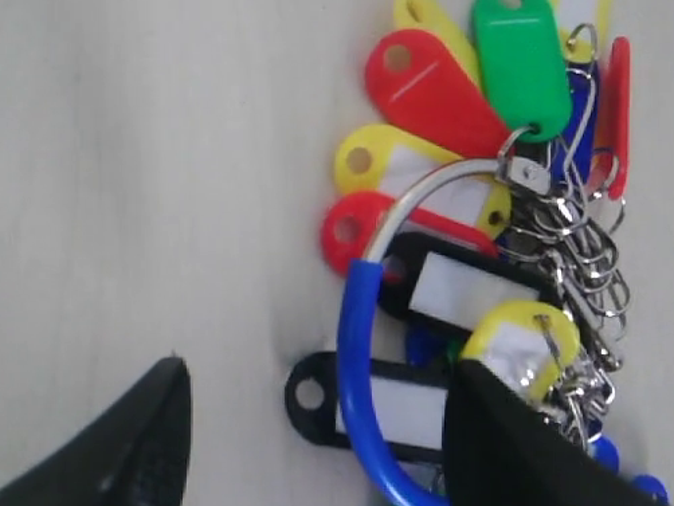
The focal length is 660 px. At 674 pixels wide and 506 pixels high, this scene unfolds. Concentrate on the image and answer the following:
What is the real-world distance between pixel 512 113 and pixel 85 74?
100mm

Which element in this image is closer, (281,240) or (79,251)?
(79,251)

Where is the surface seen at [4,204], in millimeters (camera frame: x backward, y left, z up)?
(-126, 64, 9)

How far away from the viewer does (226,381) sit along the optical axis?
0.478 feet

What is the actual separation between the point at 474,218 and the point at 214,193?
6.4 cm

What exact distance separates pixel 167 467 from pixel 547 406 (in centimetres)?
9.1

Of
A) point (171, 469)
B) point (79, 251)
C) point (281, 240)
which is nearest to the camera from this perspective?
point (171, 469)

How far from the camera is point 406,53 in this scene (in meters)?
0.159

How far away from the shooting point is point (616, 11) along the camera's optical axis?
0.213 meters

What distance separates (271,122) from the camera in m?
0.153

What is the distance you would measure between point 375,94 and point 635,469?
0.139m

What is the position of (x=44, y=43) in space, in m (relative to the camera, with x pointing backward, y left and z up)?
(-0.131, 0.058, 0.042)

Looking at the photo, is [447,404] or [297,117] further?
[297,117]

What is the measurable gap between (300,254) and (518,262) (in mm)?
57

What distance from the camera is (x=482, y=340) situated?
0.149 m

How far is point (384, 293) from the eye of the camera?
15.6cm

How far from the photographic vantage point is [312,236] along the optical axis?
15.7cm

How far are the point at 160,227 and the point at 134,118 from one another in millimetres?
24

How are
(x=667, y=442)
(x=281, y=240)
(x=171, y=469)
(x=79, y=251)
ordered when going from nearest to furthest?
1. (x=171, y=469)
2. (x=79, y=251)
3. (x=281, y=240)
4. (x=667, y=442)

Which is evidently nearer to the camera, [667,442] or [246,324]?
[246,324]

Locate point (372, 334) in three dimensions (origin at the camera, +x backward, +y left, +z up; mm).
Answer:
(-161, -9, -20)

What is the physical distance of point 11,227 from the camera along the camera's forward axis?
127mm

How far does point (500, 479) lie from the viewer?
0.303ft
